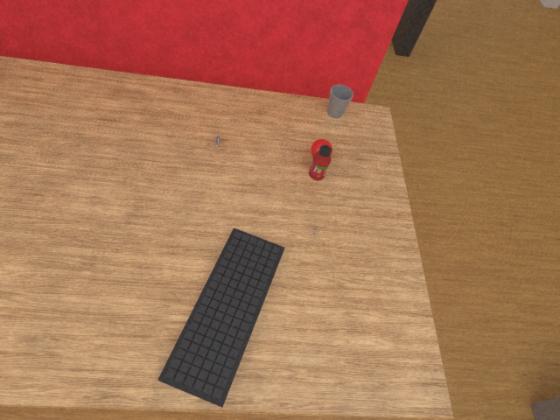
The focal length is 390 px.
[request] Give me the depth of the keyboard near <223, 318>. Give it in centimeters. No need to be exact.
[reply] 80
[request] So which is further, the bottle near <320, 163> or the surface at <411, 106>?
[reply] surface at <411, 106>
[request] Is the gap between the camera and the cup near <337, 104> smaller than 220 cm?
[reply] Yes.
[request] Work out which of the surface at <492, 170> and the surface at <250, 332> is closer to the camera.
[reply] surface at <250, 332>
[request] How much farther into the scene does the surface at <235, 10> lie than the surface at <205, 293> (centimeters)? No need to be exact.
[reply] 44
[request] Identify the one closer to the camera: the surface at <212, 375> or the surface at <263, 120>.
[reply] surface at <212, 375>
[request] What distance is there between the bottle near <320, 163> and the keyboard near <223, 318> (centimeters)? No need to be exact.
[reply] 45
